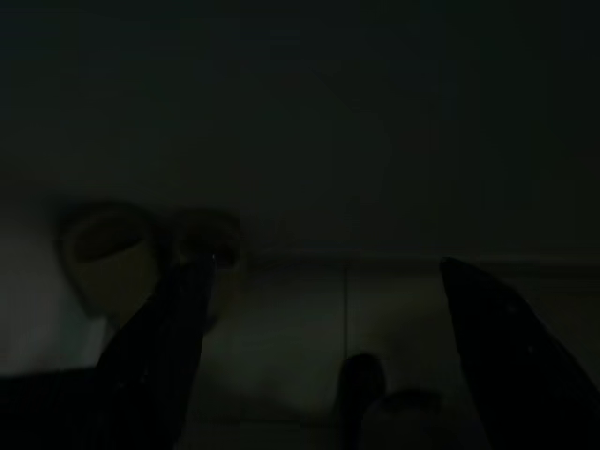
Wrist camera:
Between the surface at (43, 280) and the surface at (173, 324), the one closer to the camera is the surface at (173, 324).
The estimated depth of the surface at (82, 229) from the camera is 42.7 cm.
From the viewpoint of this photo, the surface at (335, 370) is 63.0 cm away.
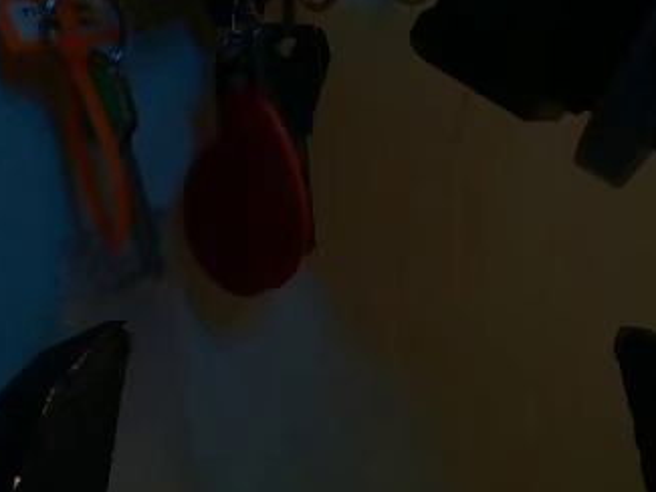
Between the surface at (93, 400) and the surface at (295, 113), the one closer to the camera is the surface at (93, 400).
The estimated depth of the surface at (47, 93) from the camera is 16.1 cm.
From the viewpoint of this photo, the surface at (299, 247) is 18.2 cm away.
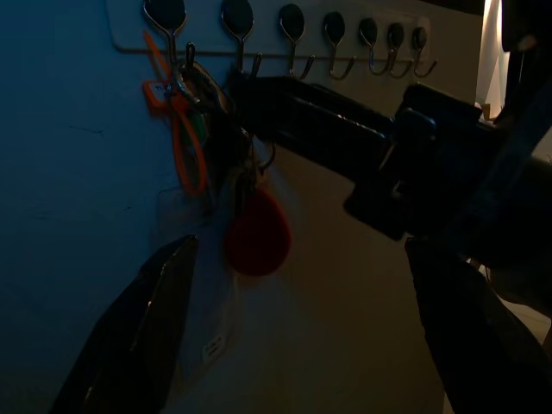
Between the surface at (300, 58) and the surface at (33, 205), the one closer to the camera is the surface at (33, 205).
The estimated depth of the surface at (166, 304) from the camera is 8.2 cm.
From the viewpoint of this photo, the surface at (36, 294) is 13.1 cm away.
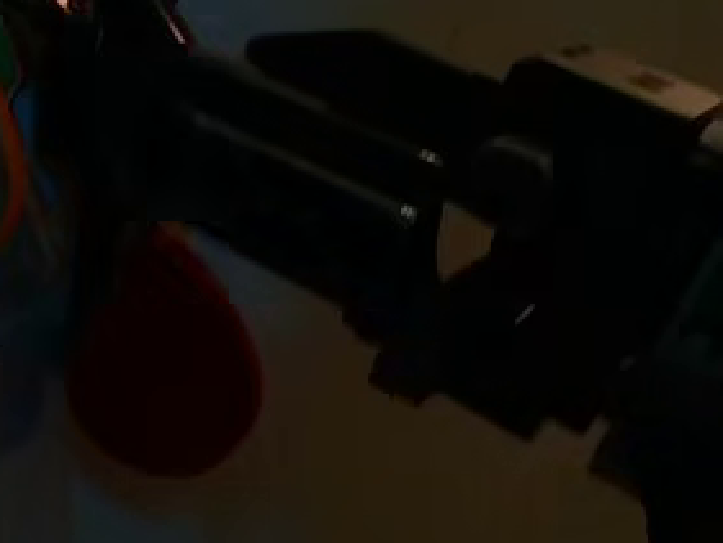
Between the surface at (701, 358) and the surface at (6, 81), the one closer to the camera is the surface at (701, 358).
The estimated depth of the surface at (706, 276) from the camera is 13.2 cm.
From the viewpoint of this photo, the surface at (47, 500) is 18.9 cm away.
